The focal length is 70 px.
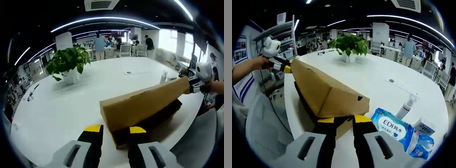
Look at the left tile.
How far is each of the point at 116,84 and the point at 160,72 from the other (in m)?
0.494

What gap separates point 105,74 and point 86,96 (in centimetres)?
27.6

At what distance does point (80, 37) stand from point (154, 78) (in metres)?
6.619

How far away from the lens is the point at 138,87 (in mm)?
447

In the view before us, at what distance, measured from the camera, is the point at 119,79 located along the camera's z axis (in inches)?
21.18

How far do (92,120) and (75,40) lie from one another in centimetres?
677.3

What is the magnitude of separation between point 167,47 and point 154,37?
1265mm

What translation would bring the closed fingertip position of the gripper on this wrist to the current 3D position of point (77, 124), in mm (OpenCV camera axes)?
(-160, 90, 139)

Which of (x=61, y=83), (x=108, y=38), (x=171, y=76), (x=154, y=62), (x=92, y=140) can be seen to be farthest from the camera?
(x=108, y=38)

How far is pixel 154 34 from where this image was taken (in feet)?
11.670

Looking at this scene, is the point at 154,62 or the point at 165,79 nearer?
the point at 165,79

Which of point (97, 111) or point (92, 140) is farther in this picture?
point (97, 111)

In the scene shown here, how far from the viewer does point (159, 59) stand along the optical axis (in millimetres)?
3538

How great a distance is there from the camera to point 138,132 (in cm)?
8.0

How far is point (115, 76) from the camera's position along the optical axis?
57.8cm

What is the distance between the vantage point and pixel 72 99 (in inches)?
15.05

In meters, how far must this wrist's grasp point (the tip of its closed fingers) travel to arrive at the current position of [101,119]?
0.185

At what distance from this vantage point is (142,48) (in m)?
2.685

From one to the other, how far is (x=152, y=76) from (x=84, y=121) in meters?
0.602

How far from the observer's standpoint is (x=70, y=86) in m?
0.502

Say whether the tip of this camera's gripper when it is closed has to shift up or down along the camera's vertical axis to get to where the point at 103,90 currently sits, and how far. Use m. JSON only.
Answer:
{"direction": "up", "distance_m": 0.057}

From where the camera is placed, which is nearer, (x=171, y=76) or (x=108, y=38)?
(x=171, y=76)

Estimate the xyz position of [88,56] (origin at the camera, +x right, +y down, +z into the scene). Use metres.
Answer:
(-0.220, -0.279, 0.524)

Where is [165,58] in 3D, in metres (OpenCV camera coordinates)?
(3.109, -2.016, 3.461)

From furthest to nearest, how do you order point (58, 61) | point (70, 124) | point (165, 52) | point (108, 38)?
point (108, 38) → point (165, 52) → point (58, 61) → point (70, 124)

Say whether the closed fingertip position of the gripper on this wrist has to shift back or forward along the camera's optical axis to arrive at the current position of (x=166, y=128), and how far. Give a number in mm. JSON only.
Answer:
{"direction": "forward", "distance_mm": 99}

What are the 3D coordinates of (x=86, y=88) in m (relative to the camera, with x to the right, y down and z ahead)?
(-0.192, -0.019, 0.464)
